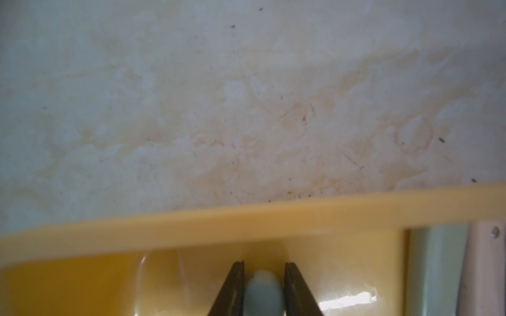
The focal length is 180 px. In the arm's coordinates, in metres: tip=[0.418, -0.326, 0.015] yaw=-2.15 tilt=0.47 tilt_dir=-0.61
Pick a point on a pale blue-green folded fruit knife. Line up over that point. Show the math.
Pale blue-green folded fruit knife: pixel (264, 295)
Where the gripper would land: (256, 262)
Error right in the picture ≈ 0.003 m
Error up in the picture ≈ -0.005 m
Picture right, in the arm's axes = (cos(yaw), sin(yaw)) = (cos(-2.15), sin(-2.15)) = (-0.547, -0.837)
Picture up, in the arm's axes = (-sin(yaw), cos(yaw)) = (0.837, -0.547)
Move = error right × picture right + error up × picture up = 0.003 × (-0.547, -0.837) + (-0.005) × (0.837, -0.547) = (-0.006, 0.000) m
Target = tip + move = (0.418, -0.326) + (-0.006, 0.000) = (0.412, -0.326) m
Distance to move = √((-0.006)² + 0.000²) = 0.006 m
Lined up already (within 0.02 m)? 0.006 < 0.02, so yes
